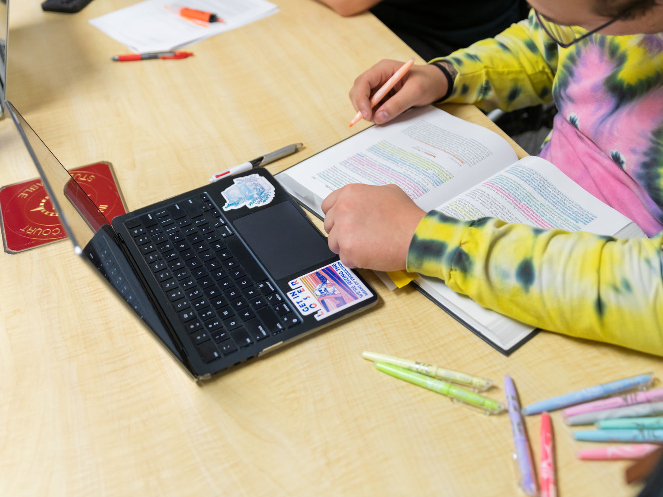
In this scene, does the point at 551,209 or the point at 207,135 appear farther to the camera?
the point at 207,135

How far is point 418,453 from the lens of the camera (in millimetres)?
502

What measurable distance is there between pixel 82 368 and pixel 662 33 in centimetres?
75

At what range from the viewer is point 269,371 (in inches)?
22.5

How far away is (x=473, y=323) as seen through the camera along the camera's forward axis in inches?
23.6

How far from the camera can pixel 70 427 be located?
54cm

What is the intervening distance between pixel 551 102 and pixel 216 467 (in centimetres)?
89

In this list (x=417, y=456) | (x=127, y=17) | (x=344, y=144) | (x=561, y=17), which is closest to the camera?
(x=417, y=456)

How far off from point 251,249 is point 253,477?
0.91 ft

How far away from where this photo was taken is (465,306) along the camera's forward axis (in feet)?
1.99

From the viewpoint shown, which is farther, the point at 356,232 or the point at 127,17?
the point at 127,17

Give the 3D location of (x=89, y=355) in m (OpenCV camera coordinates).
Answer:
(-0.26, 0.11, 0.60)

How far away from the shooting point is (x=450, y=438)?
0.51 m

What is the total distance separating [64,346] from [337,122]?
1.69 feet

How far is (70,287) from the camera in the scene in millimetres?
676

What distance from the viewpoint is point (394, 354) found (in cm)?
58

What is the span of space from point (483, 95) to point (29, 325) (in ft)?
2.39

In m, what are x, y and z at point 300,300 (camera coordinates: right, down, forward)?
(-0.03, 0.06, 0.62)

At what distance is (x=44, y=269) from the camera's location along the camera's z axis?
2.30 ft

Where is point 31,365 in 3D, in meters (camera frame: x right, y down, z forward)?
(-0.31, 0.12, 0.60)

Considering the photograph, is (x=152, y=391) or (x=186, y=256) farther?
(x=186, y=256)

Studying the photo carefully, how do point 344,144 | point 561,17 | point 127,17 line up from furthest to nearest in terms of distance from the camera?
point 127,17
point 344,144
point 561,17

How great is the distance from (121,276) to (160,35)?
2.47 feet
